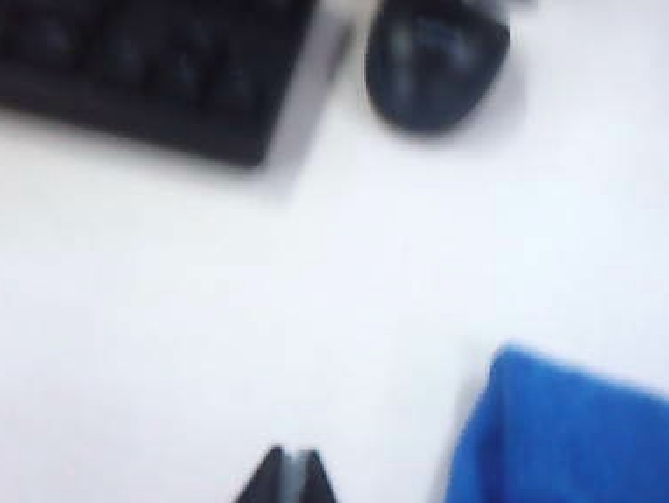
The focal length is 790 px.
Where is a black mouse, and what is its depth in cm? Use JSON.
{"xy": [435, 49], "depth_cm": 32.7}
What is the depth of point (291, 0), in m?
0.322
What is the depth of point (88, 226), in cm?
25.7
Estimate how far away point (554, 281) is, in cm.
28.9
